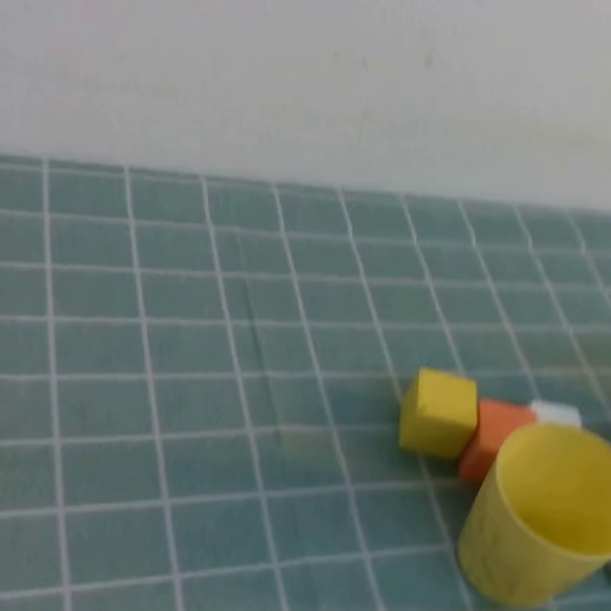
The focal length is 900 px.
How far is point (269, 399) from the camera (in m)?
0.504
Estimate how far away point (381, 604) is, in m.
0.448
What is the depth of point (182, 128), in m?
0.574
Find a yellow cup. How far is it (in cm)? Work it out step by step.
Pixel: (559, 509)
Opposite edges: (513, 605), (597, 437)
Size in pixels = √((597 − 513)² + (605 − 437)²) = 188 px
Physical size ≈ 9.7 cm
Depth = focal length × physical size ÷ size in pixels = 900 × 9.7 ÷ 188 = 46.4 cm
